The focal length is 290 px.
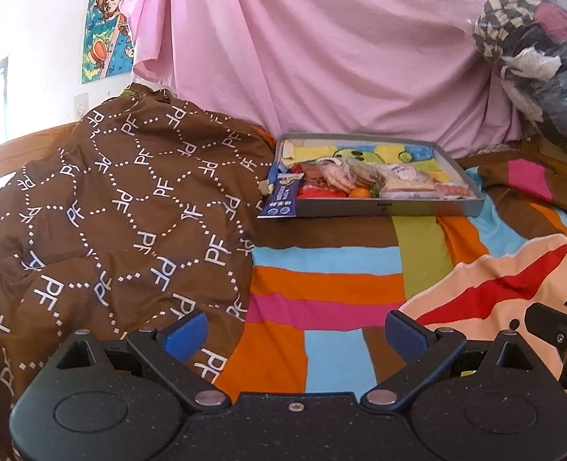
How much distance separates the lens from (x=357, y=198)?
1.314 feet

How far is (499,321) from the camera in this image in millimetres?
248

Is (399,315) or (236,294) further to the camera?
(236,294)

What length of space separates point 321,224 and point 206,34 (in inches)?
19.34

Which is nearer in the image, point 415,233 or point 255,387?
point 255,387

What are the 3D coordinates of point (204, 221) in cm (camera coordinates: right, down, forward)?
(-9.7, -1.2, 35.2)

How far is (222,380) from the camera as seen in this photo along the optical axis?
0.21m

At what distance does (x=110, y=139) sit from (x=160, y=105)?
0.10 meters

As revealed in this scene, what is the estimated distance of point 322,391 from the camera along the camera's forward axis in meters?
0.22

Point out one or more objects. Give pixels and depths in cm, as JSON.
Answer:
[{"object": "striped bedspread", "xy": [332, 283], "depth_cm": 33.7}, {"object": "pink sheet", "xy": [313, 63], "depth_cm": 55.7}, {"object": "brown PF quilt", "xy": [117, 193], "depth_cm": 34.3}, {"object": "blue snack packet", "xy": [282, 200], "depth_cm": 37.1}, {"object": "shallow grey tray", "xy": [430, 208], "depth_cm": 40.4}]

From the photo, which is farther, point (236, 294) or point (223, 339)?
point (236, 294)

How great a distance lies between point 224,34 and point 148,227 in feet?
1.47

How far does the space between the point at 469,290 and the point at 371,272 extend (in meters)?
0.13

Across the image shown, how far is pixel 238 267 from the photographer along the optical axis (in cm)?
34.3

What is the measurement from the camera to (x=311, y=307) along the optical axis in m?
0.32

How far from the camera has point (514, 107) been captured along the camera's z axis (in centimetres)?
51.3

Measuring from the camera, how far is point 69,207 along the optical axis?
0.28 meters

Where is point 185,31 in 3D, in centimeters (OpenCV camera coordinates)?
(-22.1, -44.3, 51.4)
